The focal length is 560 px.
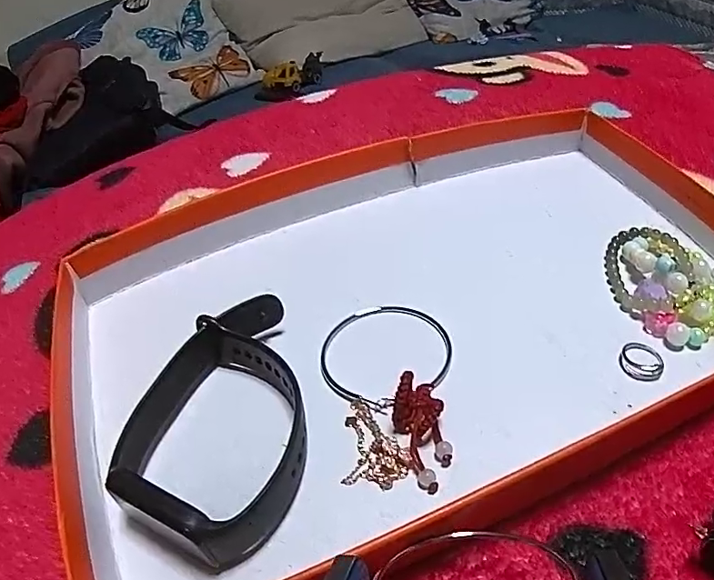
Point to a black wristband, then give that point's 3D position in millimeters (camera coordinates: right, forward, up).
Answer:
(207,442), at (-56, 194, -52)

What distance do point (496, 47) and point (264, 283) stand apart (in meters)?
1.576

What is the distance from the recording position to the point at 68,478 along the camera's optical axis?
0.163 meters

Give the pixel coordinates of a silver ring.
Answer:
(638, 361)

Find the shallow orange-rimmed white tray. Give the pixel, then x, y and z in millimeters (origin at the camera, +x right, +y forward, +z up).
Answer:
(76, 442), at (-106, 184, -49)

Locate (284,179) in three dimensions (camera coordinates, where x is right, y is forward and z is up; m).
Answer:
(-0.038, 0.277, 0.056)

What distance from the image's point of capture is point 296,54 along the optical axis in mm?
1553

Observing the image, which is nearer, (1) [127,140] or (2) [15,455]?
(2) [15,455]

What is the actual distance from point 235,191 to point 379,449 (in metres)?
0.152

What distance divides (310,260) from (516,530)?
0.514 ft

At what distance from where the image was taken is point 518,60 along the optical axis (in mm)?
473

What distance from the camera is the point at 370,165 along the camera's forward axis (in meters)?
0.289

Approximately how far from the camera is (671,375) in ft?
0.626

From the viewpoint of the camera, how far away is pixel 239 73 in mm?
1519

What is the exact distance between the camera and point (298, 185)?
28.1cm

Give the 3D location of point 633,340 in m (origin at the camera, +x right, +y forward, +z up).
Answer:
(0.110, 0.205, -0.017)

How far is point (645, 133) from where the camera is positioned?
34.5cm

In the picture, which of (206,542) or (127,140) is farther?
(127,140)

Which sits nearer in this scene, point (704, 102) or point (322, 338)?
point (322, 338)
